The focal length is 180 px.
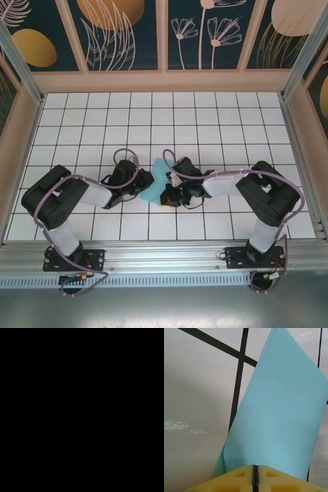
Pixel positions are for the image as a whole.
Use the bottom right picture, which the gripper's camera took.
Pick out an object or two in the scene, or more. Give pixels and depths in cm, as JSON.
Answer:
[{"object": "sheet", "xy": [285, 408], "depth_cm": 12.8}]

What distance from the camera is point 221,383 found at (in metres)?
0.087

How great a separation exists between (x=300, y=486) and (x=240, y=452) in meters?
0.039

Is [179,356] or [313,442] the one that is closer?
[179,356]

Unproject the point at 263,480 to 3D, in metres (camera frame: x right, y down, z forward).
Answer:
(0.007, 0.029, 0.073)

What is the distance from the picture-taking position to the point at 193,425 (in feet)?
0.253

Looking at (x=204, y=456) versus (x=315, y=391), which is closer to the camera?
(x=204, y=456)

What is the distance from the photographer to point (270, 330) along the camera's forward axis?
0.113m

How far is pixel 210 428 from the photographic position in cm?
8.3

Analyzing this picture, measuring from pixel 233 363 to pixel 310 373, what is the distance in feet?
0.296

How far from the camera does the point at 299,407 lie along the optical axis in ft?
0.471

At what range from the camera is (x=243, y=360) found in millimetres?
97

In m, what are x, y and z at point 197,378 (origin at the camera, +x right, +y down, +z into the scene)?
(-0.021, -0.014, 0.077)

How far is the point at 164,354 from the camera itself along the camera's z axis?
2.65 inches

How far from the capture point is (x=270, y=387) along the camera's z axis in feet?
0.376

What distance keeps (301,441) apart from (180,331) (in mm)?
120

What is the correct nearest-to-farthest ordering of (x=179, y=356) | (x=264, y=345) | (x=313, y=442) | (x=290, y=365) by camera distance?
1. (x=179, y=356)
2. (x=264, y=345)
3. (x=290, y=365)
4. (x=313, y=442)

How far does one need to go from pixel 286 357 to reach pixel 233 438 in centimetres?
7.2
